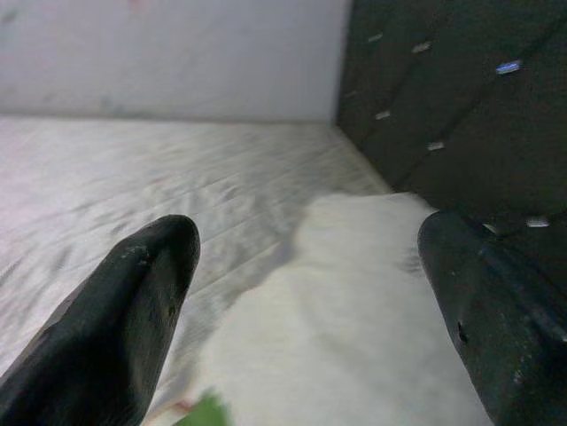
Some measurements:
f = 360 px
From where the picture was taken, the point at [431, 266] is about 97 mm away.
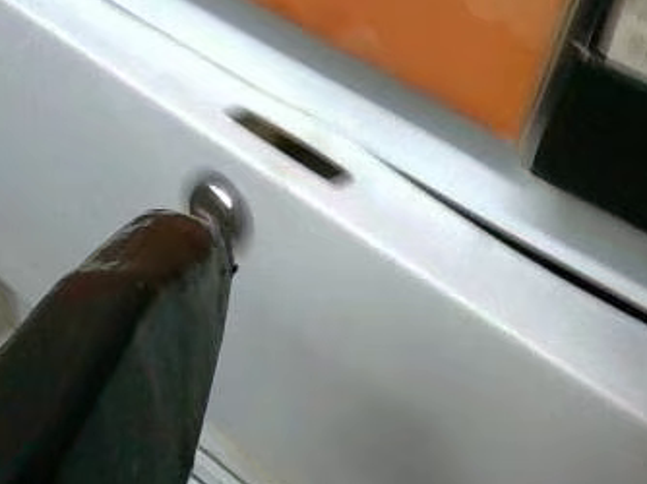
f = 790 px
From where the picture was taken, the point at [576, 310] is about 156 mm away.
